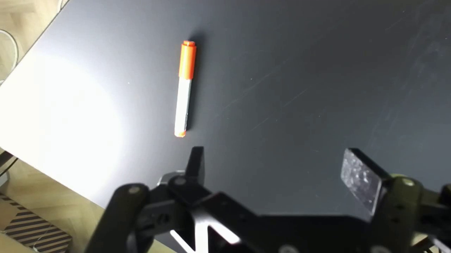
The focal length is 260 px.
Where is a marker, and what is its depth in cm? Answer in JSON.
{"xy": [188, 46], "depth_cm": 33.8}
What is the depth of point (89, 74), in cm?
35.6
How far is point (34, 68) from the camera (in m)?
0.345
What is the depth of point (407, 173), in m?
0.495
